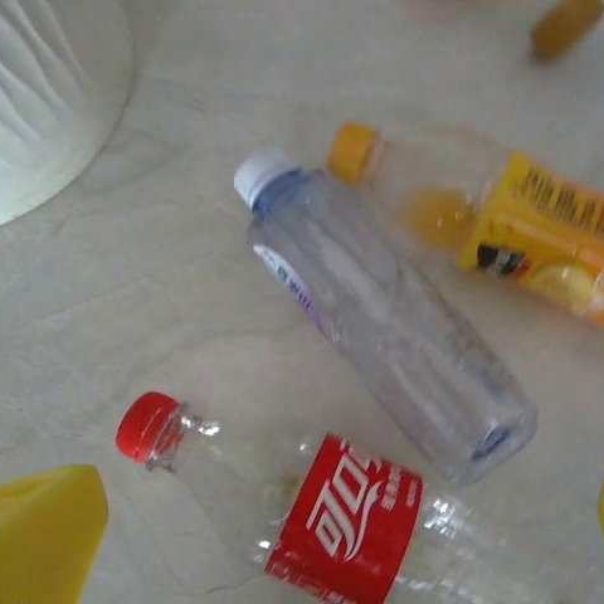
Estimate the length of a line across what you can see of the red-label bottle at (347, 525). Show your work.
Actual size: about 4.5 cm
Edge pixels: (295, 502), (405, 551)
Apparent size = sqrt((405 - 295)^2 + (551 - 502)^2) = 120 px
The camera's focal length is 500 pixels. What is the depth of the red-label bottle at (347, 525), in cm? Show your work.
Depth = focal length * actual size / apparent size = 500 * 4.5 / 120 = 18.8 cm
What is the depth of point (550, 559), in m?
0.24
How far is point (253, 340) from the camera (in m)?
0.26
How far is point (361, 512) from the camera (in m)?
0.18
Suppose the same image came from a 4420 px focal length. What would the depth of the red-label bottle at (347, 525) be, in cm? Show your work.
Depth = focal length * actual size / apparent size = 4420 * 4.5 / 120 = 165.8 cm
